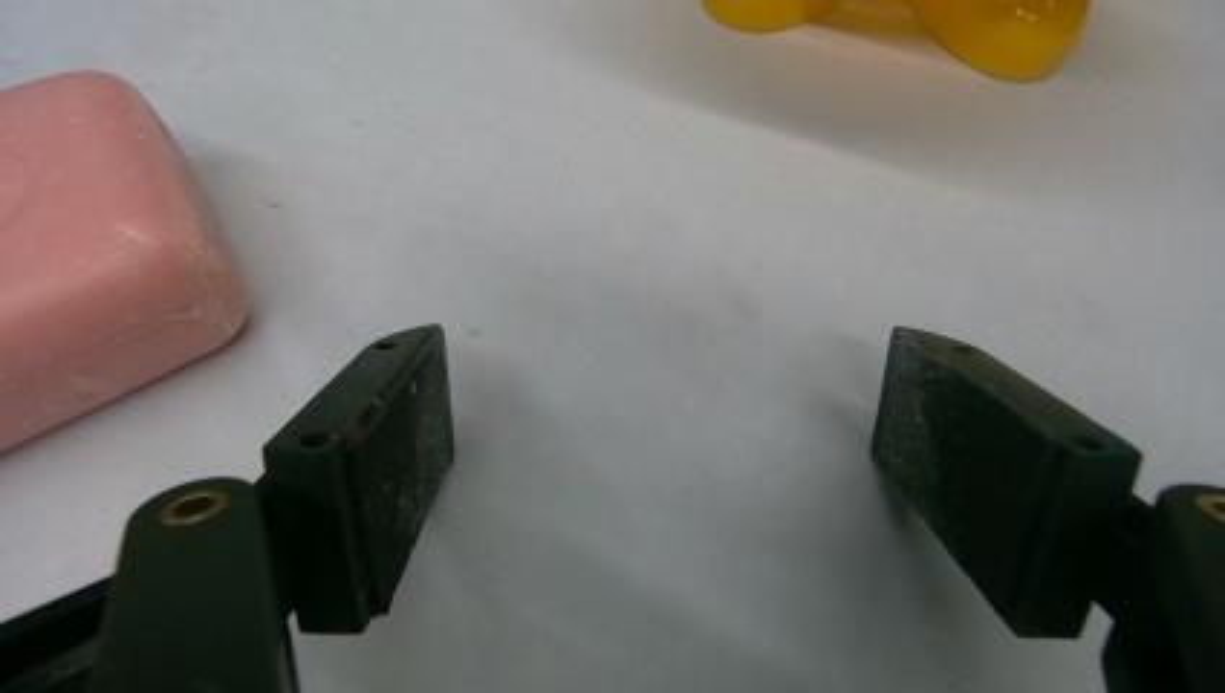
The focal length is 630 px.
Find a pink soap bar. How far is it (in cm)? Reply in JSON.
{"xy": [119, 284], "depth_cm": 9.2}
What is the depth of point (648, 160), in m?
0.133
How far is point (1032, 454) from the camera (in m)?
0.065
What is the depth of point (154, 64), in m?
0.149
